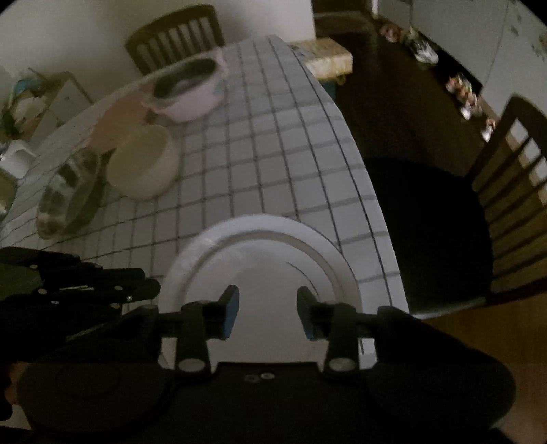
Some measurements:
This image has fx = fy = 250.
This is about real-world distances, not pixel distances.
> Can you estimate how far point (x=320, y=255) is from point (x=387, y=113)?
~146.5 centimetres.
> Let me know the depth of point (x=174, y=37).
~92.8 centimetres.
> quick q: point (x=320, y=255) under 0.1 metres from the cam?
No.
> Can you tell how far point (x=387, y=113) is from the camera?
~132.0 centimetres.
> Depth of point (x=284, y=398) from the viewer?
~4.5 centimetres.
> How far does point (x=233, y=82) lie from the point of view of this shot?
~44.5 centimetres.
